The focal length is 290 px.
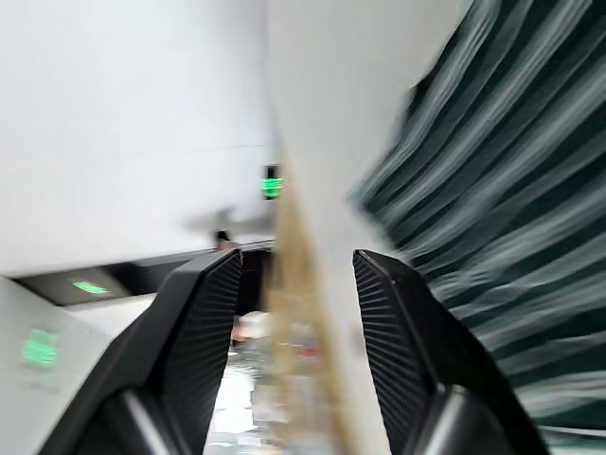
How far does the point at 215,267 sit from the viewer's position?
76mm

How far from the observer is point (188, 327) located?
0.199 feet

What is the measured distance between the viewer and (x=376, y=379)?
0.264ft

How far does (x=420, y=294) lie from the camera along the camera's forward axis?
2.55 inches

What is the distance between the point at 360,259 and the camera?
0.09 meters

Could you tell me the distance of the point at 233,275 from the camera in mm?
92
